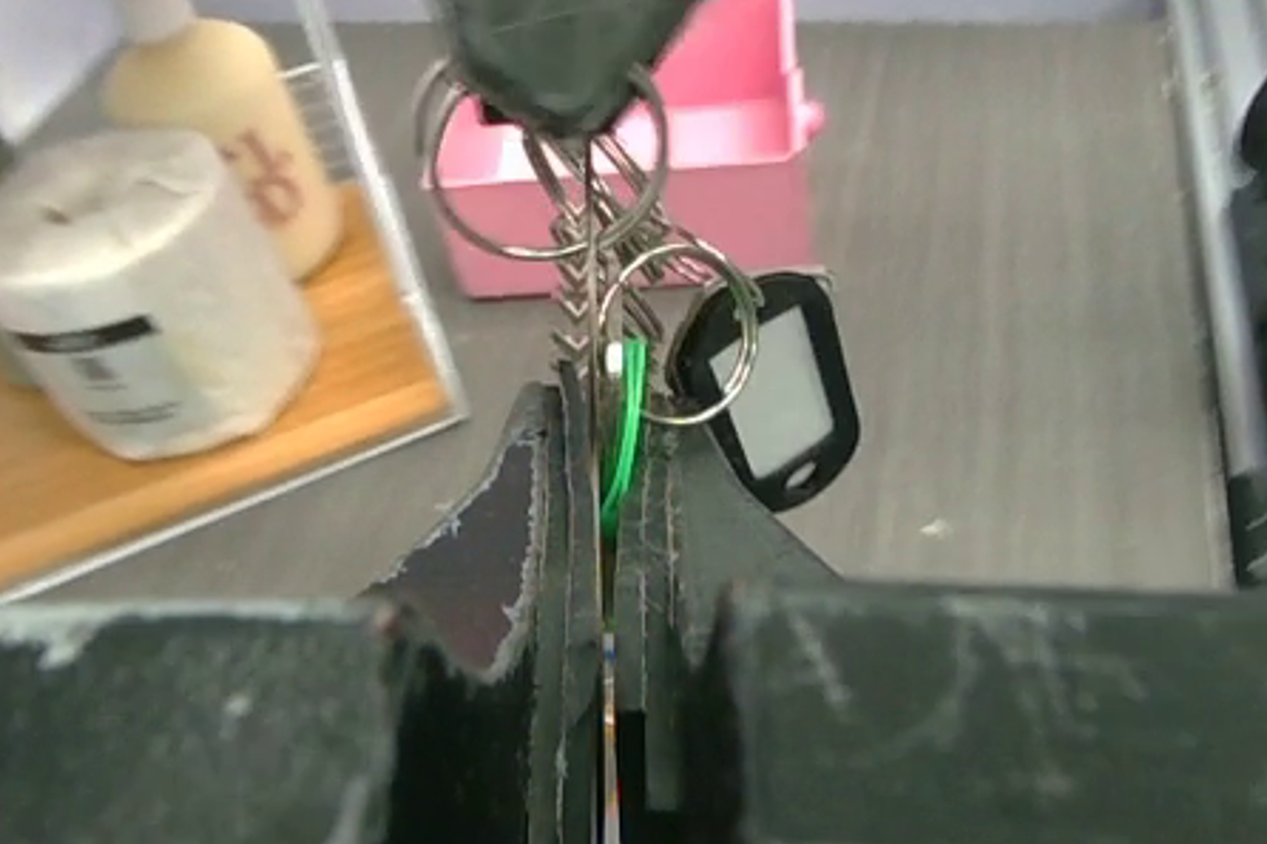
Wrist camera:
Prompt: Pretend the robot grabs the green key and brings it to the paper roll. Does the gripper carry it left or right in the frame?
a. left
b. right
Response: a

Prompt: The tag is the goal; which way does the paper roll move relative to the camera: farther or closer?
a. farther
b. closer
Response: b

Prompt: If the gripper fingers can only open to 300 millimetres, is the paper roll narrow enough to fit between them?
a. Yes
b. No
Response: a

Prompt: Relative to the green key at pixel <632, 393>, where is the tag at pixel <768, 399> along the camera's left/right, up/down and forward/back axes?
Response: Right by 18 millimetres / down by 4 millimetres / forward by 28 millimetres

